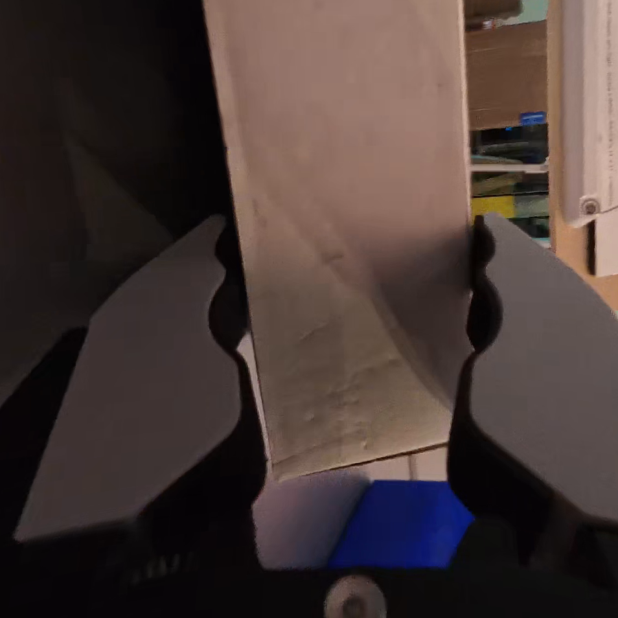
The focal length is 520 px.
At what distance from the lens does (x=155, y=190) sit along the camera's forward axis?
0.164 meters

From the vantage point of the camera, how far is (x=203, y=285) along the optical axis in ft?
0.338

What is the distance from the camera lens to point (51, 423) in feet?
0.264

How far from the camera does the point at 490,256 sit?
0.351 feet

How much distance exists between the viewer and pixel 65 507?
0.070 metres

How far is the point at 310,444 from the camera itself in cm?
12.1

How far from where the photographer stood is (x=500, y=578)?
5.5cm

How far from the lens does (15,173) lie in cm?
12.4

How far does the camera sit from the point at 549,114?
0.310 m
